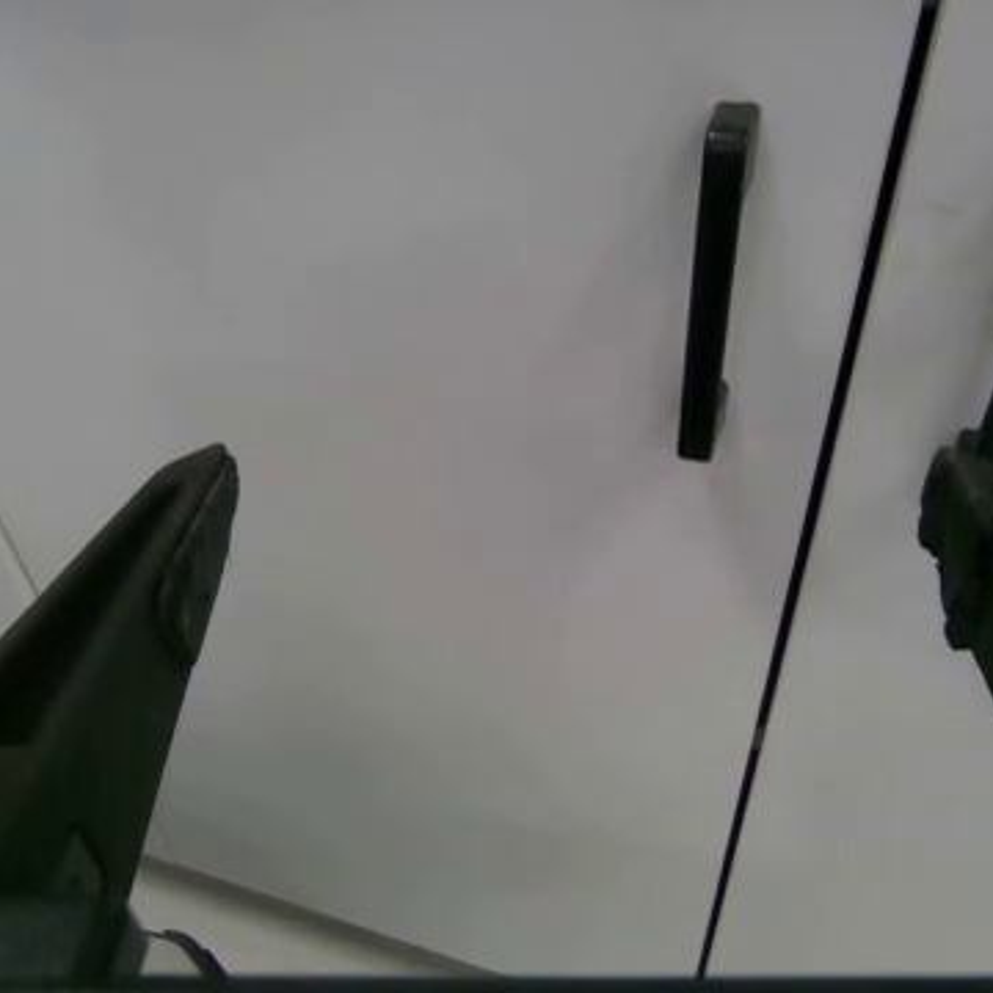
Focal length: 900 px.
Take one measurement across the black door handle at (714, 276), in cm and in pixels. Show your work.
Actual span ≈ 8.8 cm
Endpoints: (692, 460), (735, 104)
Span in pixels = sqrt((735 - 692)^2 + (460 - 104)^2) = 359 px
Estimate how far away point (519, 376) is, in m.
0.270
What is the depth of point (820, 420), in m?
0.244
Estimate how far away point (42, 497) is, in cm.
41.2
